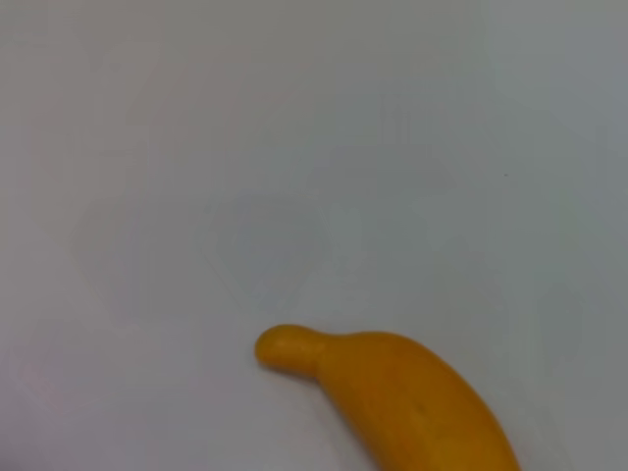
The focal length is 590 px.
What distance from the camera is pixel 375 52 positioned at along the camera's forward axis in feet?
1.023

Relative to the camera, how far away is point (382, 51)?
12.27 inches

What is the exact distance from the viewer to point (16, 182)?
280 mm

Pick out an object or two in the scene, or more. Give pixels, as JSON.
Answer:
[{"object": "banana", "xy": [413, 402]}]
